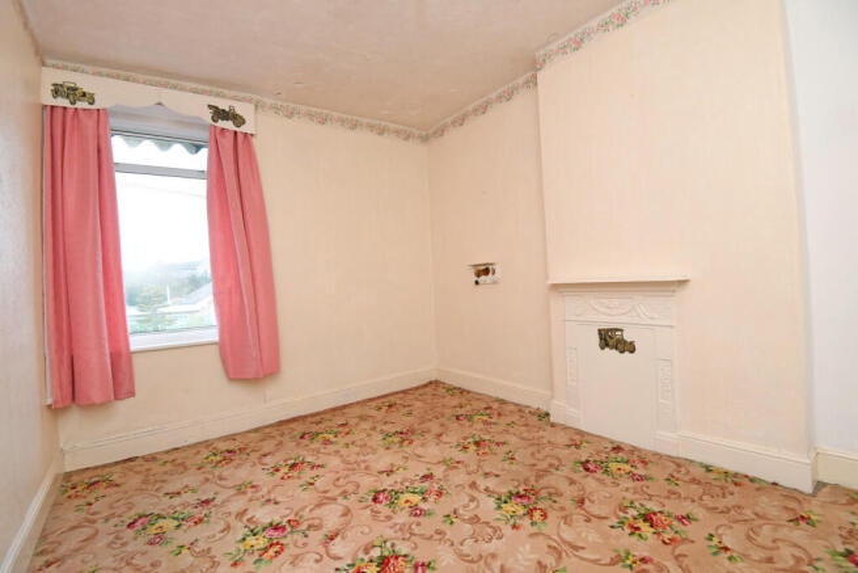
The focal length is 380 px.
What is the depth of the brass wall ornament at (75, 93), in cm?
232.7
